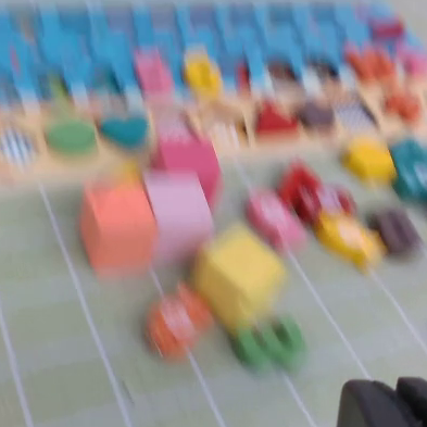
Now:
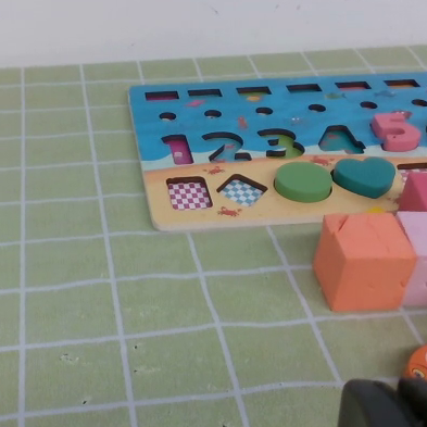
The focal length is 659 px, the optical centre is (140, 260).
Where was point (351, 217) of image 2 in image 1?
[107, 189]
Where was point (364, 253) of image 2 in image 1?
[116, 227]
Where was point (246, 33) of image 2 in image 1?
out of view
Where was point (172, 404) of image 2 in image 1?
out of view
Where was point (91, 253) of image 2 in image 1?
out of view
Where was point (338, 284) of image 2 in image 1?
[96, 250]
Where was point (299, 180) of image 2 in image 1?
[67, 134]
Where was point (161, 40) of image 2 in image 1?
out of view
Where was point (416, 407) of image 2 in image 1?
on the gripper
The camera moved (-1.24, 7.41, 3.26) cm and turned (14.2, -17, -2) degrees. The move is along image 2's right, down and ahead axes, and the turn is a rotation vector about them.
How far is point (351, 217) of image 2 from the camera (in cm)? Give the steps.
In image 1: (107, 189)
Lens distortion: small
With the camera's turn undone = (107, 189) rotated by (-14.2, 17, 2) degrees = (307, 357)
Disparity in y = 357 - 217 = 140 px
Pixels from centre = 357 - 260 = 97 px
Depth = (focal length · move down - pixels from centre · move ahead) / disparity = (659 · 7.41 - 97 · 3.26) / 140 = (4883.19 - 316.22) / 140 = 4566.97 / 140 = 32.6 cm
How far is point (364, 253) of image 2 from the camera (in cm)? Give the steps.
In image 1: (116, 227)
Lens distortion: small
With the camera's turn undone = (116, 227) rotated by (-14.2, 17, 2) degrees = (316, 398)
Disparity in y = 398 - 253 = 145 px
Pixels from centre = 398 - 260 = 138 px
Depth = (focal length · move down - pixels from centre · move ahead) / disparity = (659 · 7.41 - 138 · 3.26) / 145 = (4883.19 - 449.88) / 145 = 4433.31 / 145 = 30.6 cm
